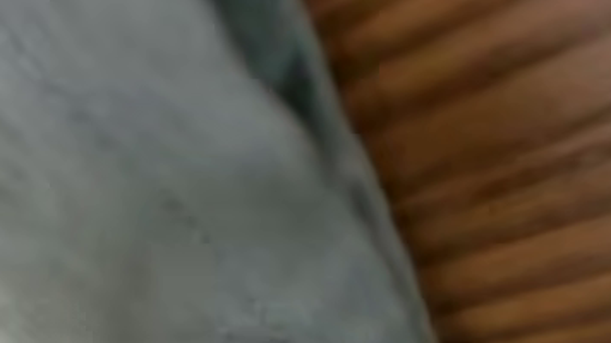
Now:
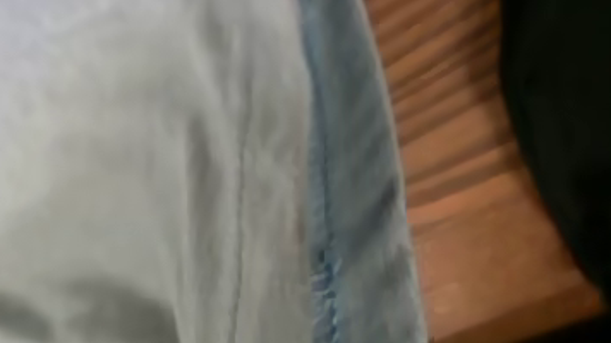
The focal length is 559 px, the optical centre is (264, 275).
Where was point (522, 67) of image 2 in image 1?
out of view
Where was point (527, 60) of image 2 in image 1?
out of view
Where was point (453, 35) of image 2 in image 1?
out of view
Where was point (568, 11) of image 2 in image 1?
out of view
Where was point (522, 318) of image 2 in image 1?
out of view
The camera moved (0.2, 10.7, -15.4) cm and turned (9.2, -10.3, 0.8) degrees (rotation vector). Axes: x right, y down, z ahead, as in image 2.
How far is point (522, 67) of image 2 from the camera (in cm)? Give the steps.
In image 1: out of view, so can't triangulate
Depth by eye ~ 20.0 cm
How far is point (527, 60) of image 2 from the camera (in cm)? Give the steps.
In image 1: out of view, so can't triangulate
Depth by eye ~ 19.9 cm
